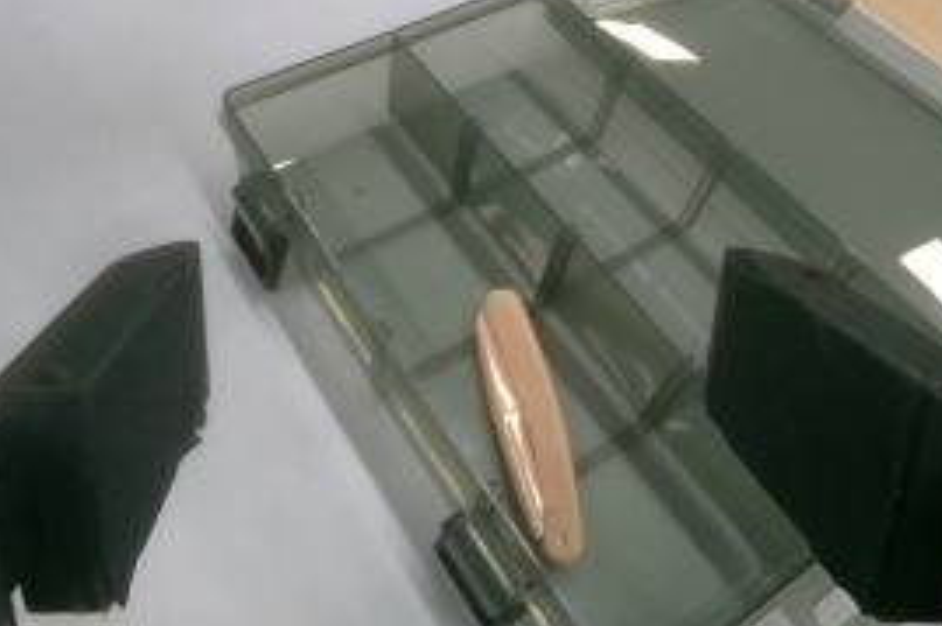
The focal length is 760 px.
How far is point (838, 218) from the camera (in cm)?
27.2
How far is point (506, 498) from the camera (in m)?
0.209
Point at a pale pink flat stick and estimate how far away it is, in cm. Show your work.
Pixel: (523, 424)
Endpoints: (495, 292), (563, 564)
Span in pixels = √((563 - 495)² + (564 - 292)²) = 280 px
Actual span ≈ 7.9 cm
Depth = focal length × actual span / span in pixels = 760 × 7.9 / 280 = 21.4 cm
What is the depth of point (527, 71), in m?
0.311
